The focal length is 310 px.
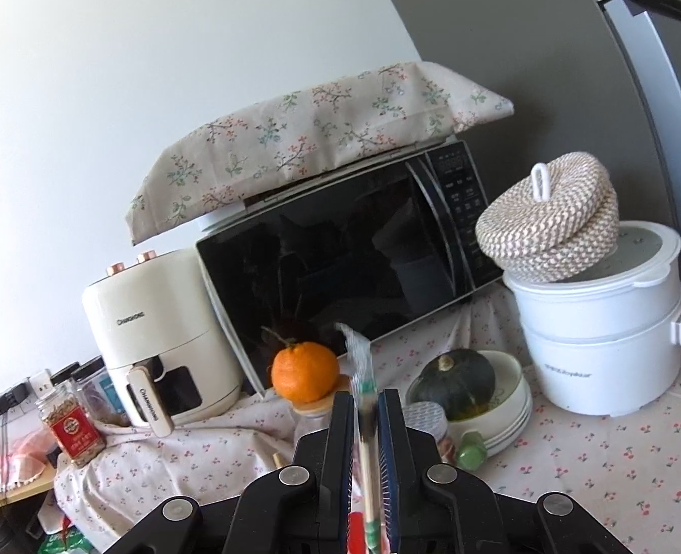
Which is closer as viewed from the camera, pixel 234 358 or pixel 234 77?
pixel 234 358

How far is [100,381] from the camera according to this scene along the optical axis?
2.016 ft

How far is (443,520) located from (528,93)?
0.72 meters

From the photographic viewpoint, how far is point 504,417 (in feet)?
1.19

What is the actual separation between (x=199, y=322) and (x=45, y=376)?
0.59m

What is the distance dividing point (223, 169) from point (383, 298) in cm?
30.4

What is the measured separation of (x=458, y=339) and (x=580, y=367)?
0.982 ft

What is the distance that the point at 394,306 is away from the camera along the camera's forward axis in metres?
0.58

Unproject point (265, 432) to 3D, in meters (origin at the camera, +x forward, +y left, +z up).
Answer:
(0.561, 0.125, -0.250)

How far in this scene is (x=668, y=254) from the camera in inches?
10.84

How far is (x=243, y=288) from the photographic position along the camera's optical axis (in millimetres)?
519

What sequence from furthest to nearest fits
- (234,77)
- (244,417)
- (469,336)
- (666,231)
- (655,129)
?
1. (234,77)
2. (469,336)
3. (244,417)
4. (655,129)
5. (666,231)

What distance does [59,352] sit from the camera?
2.475 ft

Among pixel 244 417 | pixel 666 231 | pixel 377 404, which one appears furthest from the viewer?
pixel 244 417

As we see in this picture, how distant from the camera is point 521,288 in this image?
38.1 centimetres

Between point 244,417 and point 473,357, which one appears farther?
point 244,417

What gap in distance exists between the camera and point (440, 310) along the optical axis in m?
0.64

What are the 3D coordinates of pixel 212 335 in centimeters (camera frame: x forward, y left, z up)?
(62.1, 22.4, -10.0)

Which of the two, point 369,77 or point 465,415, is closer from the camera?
point 465,415

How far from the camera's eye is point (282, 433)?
573mm

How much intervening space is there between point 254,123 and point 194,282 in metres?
0.29

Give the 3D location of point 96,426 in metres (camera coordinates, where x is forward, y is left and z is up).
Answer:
(0.579, 0.487, -0.282)

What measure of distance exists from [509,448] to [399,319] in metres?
0.27
